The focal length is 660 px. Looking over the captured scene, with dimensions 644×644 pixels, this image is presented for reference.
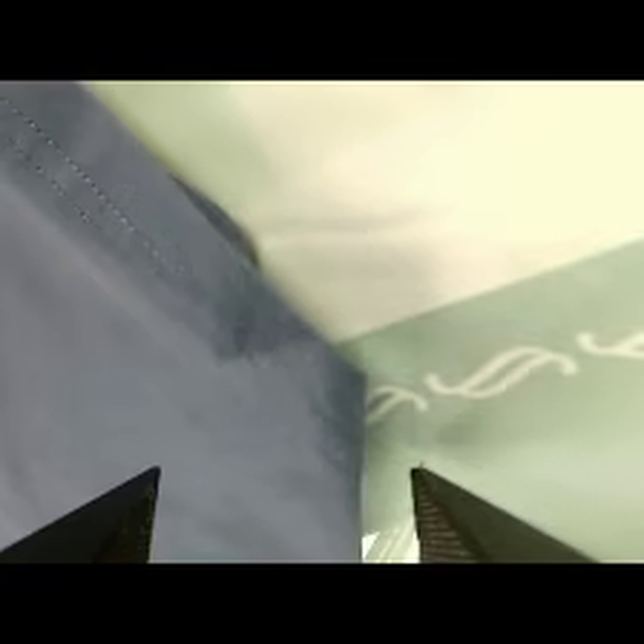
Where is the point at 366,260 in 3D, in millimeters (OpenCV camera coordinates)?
(22, -24, 165)

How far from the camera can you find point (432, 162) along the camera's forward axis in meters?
0.149

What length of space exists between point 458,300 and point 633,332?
0.039 meters

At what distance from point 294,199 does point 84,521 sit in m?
0.095

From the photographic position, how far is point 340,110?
152 mm

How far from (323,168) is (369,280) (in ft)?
0.098

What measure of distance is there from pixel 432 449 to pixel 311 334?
47mm

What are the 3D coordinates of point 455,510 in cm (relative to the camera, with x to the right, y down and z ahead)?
(4.3, 3.7, 16.2)

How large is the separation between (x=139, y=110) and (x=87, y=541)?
11.6 centimetres

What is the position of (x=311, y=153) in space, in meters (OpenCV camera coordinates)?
(0.008, -0.050, 0.160)

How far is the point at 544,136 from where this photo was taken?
5.37 inches

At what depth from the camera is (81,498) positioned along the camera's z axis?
239mm

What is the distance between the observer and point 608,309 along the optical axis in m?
0.146

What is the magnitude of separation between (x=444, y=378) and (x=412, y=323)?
0.056 feet

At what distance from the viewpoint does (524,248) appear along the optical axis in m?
0.148

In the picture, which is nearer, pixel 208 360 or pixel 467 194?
pixel 467 194

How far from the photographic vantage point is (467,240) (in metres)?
0.150

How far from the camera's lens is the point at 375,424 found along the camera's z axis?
0.633ft

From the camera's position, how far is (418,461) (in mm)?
191

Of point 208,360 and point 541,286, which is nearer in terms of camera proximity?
point 541,286
